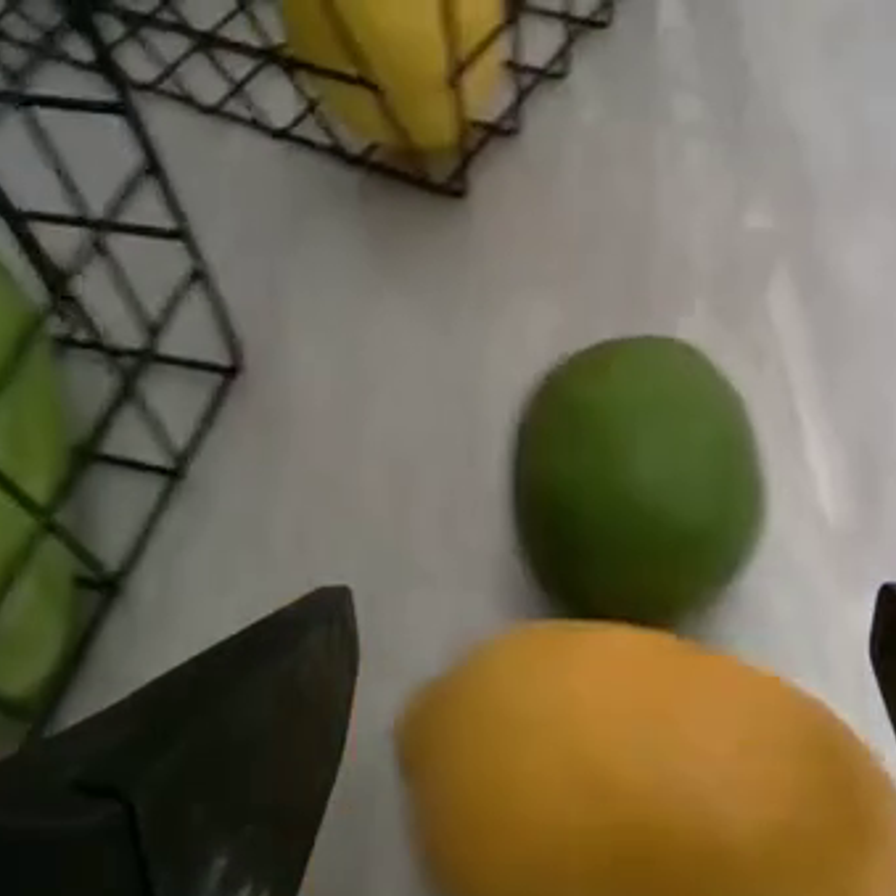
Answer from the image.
Would a person facing the camera need to reach to their left to get the lime?
Yes.
To push the lime out of the shot without it ever being centred, should the camera turn right or left?
Left.
